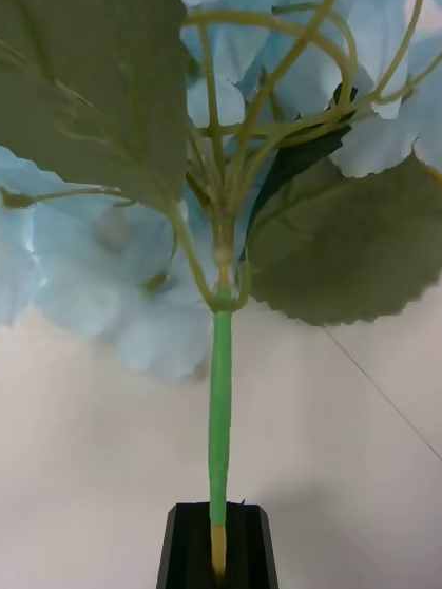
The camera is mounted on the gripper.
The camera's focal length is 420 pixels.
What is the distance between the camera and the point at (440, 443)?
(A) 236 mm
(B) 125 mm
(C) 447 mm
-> B
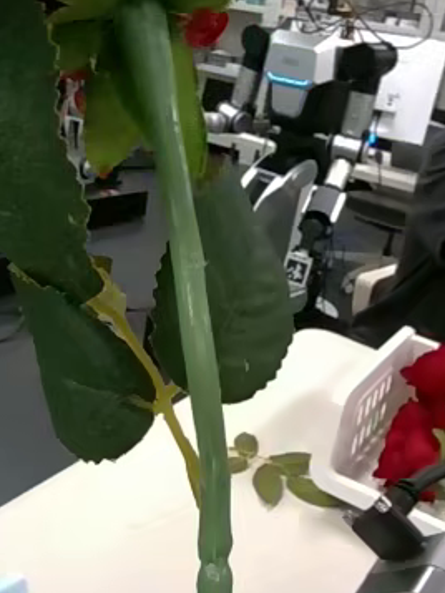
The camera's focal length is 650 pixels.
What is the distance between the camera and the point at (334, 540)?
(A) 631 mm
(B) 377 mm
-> A
